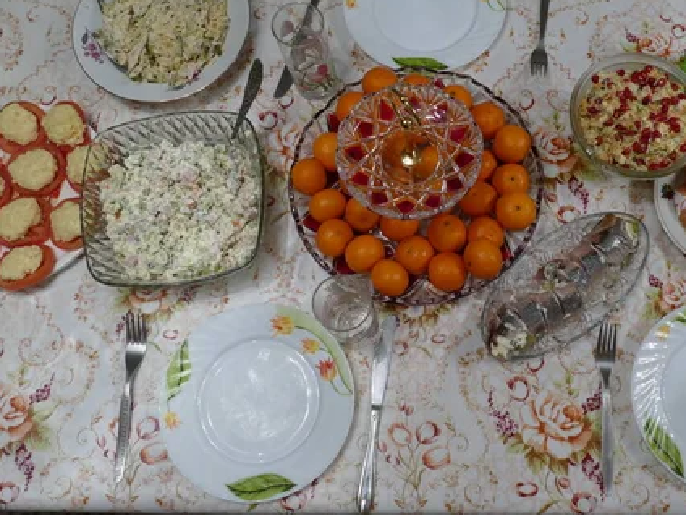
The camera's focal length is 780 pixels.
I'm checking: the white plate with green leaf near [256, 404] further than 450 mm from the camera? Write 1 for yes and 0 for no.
1

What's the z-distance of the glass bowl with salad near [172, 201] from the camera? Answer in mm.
roughly 982 mm

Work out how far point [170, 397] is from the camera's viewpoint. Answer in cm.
roughly 93.7 cm

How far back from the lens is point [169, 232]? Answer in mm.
roughly 976 mm

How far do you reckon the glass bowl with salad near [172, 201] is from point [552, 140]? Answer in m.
roughly 0.502 m

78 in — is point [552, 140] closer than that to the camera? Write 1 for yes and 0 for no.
1

